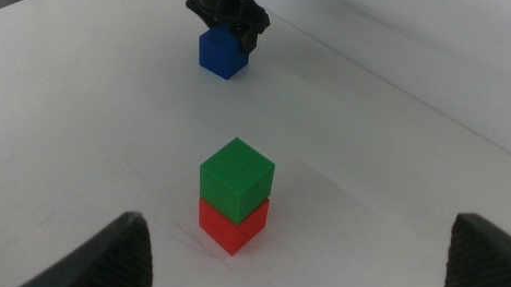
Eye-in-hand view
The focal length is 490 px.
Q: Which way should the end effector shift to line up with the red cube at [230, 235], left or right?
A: left
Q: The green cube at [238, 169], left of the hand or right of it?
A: left
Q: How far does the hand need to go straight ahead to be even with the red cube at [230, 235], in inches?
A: 12.5 in
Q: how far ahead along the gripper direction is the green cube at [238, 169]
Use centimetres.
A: 30.3 cm
